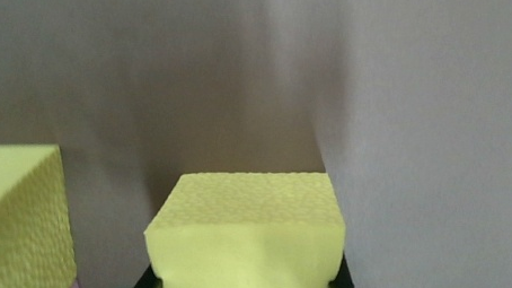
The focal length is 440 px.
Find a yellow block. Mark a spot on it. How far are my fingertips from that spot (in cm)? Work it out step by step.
Where the fingertips would meet: pixel (251, 283), depth ≈ 16.4 cm
Yellow block: pixel (247, 265), depth ≈ 12.5 cm
Forward = object depth - fingertip depth = 12.5 - 16.4 = -3.9 cm
Right of the fingertips ≈ 0.1 cm
Down from the fingertips ≈ -2.0 cm
Distance = √(forward² + right² + down²) = √((-3.9)² + 0.1² + (-2.0)²) = 4.4 cm
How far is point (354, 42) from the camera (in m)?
0.170
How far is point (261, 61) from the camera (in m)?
0.169
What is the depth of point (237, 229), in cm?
12.4
